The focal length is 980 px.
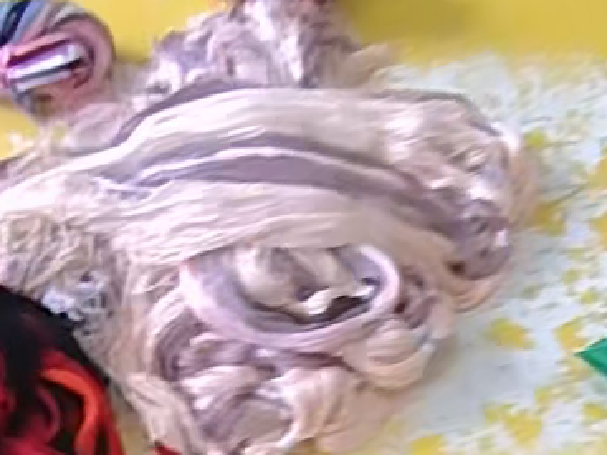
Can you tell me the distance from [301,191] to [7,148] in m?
0.43

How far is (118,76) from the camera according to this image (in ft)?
3.84

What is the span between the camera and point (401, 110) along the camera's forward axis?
3.147ft

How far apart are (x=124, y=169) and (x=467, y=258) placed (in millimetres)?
337

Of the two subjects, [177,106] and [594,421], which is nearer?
[594,421]

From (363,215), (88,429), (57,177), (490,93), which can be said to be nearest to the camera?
(88,429)

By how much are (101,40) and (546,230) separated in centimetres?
56.7

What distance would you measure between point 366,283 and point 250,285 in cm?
9.7

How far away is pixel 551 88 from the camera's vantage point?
109.0 cm

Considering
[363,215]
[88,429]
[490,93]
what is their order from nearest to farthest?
[88,429] → [363,215] → [490,93]

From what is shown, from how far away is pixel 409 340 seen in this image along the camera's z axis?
0.80 m

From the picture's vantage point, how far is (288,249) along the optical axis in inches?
32.92

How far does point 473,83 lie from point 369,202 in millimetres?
300

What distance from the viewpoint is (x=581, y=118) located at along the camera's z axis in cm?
104.8

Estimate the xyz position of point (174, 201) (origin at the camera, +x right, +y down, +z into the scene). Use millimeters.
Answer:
(-116, -24, 884)

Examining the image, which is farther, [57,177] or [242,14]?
[242,14]

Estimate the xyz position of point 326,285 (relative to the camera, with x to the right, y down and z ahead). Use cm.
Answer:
(1.9, 4.9, 82.8)

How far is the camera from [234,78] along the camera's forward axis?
105.3cm

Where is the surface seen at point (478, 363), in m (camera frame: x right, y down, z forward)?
(0.151, 0.117, 0.845)

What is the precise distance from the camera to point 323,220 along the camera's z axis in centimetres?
84.5

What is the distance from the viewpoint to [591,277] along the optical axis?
897 mm

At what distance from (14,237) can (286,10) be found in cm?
43.5
